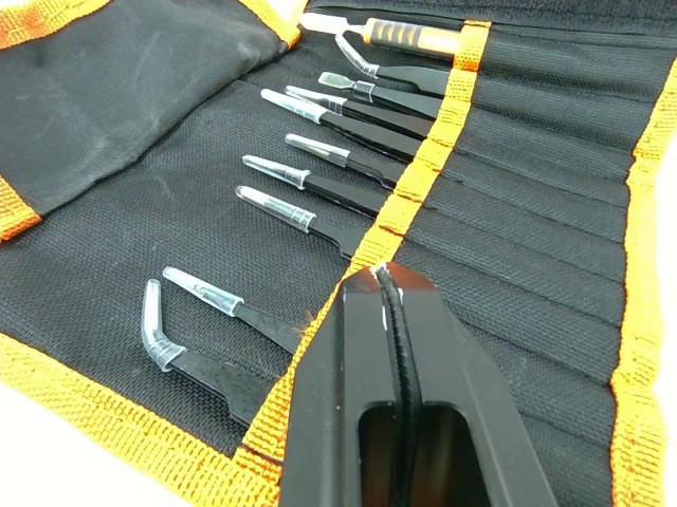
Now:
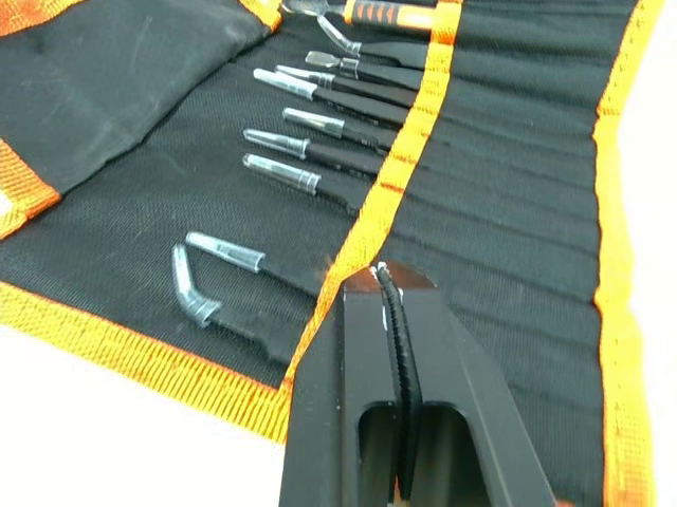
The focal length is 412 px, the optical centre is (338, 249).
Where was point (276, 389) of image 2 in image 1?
[229, 458]
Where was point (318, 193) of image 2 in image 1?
[311, 233]
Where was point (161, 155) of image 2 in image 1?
[152, 177]
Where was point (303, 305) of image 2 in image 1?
[275, 362]
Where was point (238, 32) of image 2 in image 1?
[252, 48]
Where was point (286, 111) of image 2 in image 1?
[289, 136]
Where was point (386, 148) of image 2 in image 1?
[392, 183]
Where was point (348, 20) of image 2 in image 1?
[367, 40]
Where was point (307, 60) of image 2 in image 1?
[320, 81]
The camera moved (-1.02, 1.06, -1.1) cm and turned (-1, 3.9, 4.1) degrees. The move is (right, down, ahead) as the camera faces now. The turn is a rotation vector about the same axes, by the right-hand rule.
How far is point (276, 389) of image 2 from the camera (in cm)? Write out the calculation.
Match in image 1: (229, 458)
Lens distortion: small
With the camera's turn undone = (229, 458) rotated by (1, -3.9, -4.1) degrees = (215, 461)
Disparity in y = 461 - 389 = 72 px
Pixels from centre = 461 - 249 = 212 px
Depth = (focal length * move down - pixels from centre * move ahead) / disparity = (412 * 1.06 - 212 * (-1.1)) / 72 = (436.72 - (-233.2)) / 72 = 669.92 / 72 = 9.3 cm
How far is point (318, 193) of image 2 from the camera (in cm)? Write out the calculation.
Match in image 1: (311, 233)
Lens distortion: small
With the camera's turn undone = (311, 233) rotated by (1, -3.9, -4.1) degrees = (281, 229)
Disparity in x = 281 - 318 = -37 px
Pixels from centre = 281 - 338 = -57 px
Depth = (focal length * move right - pixels from centre * move ahead) / disparity = (412 * (-1.02) - (-57) * (-1.1)) / (-37) = (-420.24 - 62.7) / (-37) = -482.94 / (-37) = 13.1 cm
